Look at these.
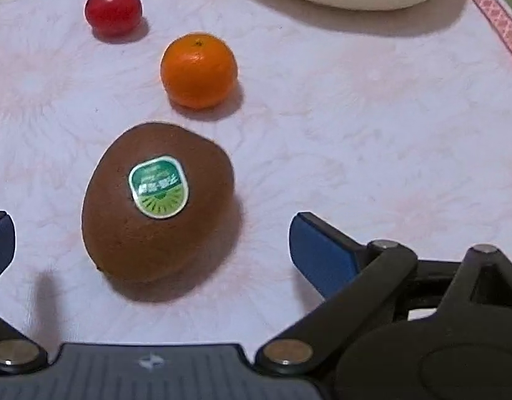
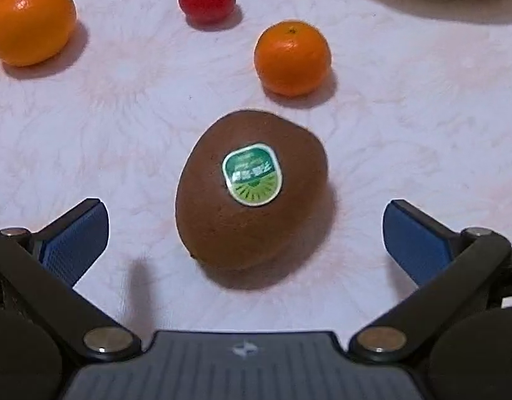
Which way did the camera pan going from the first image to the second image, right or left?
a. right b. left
b.
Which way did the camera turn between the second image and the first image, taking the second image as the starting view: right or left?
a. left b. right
b.
